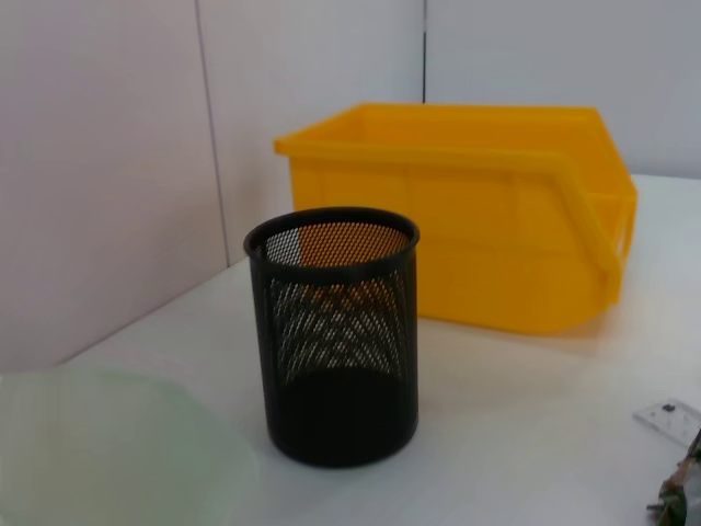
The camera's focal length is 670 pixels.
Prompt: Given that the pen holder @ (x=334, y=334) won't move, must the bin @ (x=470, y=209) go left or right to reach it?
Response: left

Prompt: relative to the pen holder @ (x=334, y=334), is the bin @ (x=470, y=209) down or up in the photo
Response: up

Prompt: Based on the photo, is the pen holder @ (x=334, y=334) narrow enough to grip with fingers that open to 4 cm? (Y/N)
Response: N

